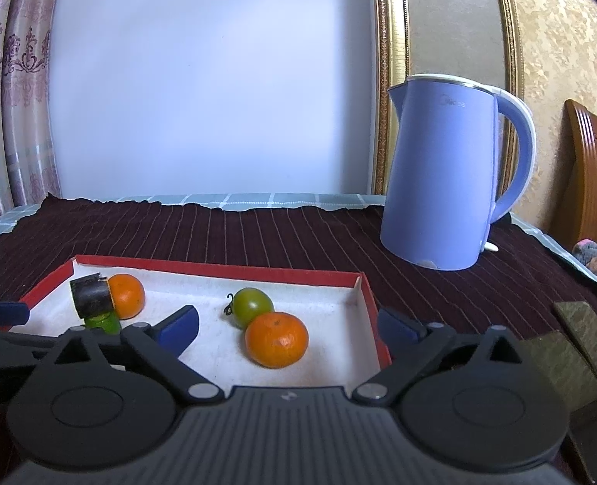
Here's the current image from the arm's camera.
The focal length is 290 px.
**Question:** Distance to the surface at x=117, y=126 exceeds distance to the whole blue kettle at x=439, y=174 by how much? (Unit: cm) Roughly is fine. Reply in plain English.
**Answer:** Depth-wise, the surface at x=117, y=126 exceeds the whole blue kettle at x=439, y=174 by 47 cm.

**Question:** What's the z-distance of the green tomato at x=254, y=307 from the camera? (Unit: cm) Roughly is fine. Reply in plain English.
**Answer:** Seen from the camera, the green tomato at x=254, y=307 lies at a depth of 21 cm.

**Question:** Camera-to-orange at x=277, y=339 range? (Unit: cm) Roughly is fine. Reply in plain English.
**Answer:** Seen from the camera, the orange at x=277, y=339 lies at a depth of 18 cm.

**Question:** Let me check the distance from the surface at x=450, y=121 to the orange at x=277, y=339. (Unit: cm) Roughly is fine. Reply in plain English.
**Answer:** The Euclidean distance from the surface at x=450, y=121 to the orange at x=277, y=339 measures 28 cm.

**Question:** Estimate the real-world distance between the whole blue kettle at x=439, y=174 and the green tomato at x=254, y=307. (Unit: cm) Roughly is fine. Reply in plain English.
**Answer:** The distance from the whole blue kettle at x=439, y=174 to the green tomato at x=254, y=307 is 25 cm.

**Question:** Is the surface at x=385, y=179 or is the surface at x=459, y=306 the farther one from the camera? Reply in plain English.
**Answer:** Of the surface at x=385, y=179 and the surface at x=459, y=306, the more distant from the viewpoint is the surface at x=385, y=179.

**Question:** Check whether the distance from the camera to the surface at x=219, y=241 is below 20 cm.
**Answer:** No.

